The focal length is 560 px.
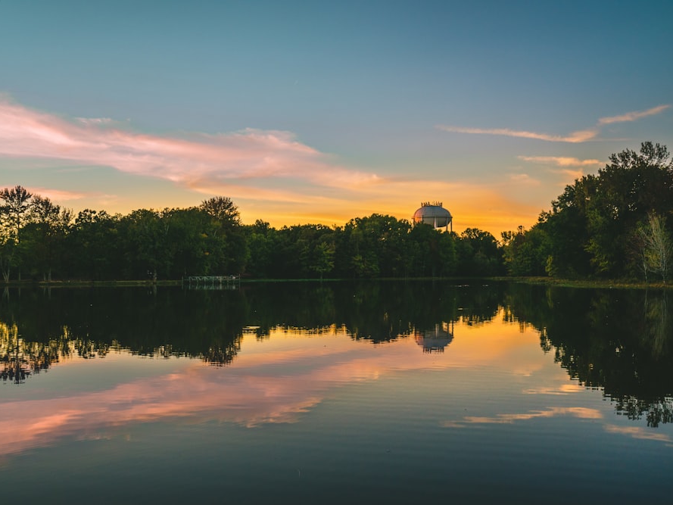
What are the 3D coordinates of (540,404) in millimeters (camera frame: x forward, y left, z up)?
(13450, -4831, -3601)

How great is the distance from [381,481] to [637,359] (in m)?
14.8

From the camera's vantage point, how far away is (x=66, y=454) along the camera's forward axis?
987 centimetres

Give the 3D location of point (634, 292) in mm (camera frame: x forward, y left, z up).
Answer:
(62674, -32676, -4413)

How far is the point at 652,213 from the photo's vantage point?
243ft

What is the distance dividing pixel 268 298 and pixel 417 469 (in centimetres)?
4987

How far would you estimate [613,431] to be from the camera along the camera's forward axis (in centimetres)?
1130

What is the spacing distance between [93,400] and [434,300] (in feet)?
137

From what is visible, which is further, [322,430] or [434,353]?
[434,353]

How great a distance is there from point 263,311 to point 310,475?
3232 centimetres

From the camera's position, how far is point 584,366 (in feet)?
60.6

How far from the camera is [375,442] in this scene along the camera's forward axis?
1046 centimetres

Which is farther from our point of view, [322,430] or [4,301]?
[4,301]

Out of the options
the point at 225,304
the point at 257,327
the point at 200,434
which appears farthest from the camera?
the point at 225,304

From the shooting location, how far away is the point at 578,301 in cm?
5015

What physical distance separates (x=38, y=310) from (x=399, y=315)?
1058 inches

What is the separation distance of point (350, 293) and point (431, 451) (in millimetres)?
60390

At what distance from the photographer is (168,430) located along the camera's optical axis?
36.9ft

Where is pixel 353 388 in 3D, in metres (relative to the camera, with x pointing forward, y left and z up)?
(15.09, -0.46, -3.62)

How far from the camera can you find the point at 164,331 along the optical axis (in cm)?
2768

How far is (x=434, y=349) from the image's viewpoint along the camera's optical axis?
21.9 meters

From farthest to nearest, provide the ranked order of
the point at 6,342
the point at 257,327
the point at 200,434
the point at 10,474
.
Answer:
the point at 257,327 → the point at 6,342 → the point at 200,434 → the point at 10,474

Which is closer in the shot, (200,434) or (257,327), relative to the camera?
(200,434)
